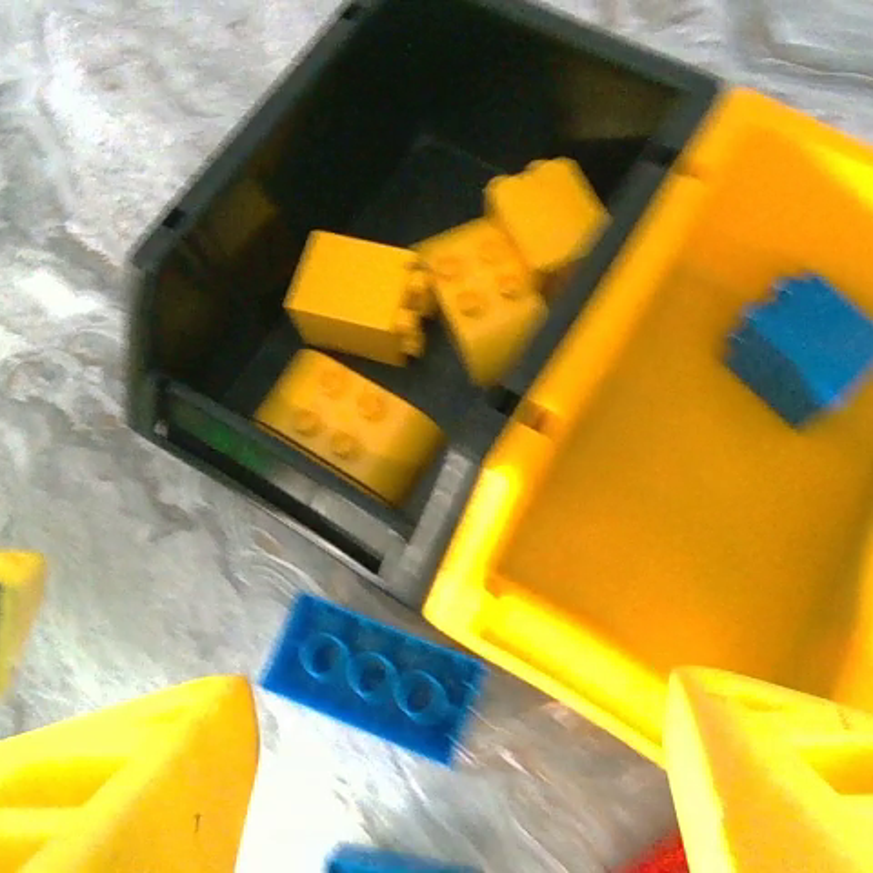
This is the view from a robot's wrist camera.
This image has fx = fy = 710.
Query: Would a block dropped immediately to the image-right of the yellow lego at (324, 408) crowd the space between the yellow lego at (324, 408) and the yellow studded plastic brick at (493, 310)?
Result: yes
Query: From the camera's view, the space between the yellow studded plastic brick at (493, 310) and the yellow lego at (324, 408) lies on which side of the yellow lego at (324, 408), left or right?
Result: right
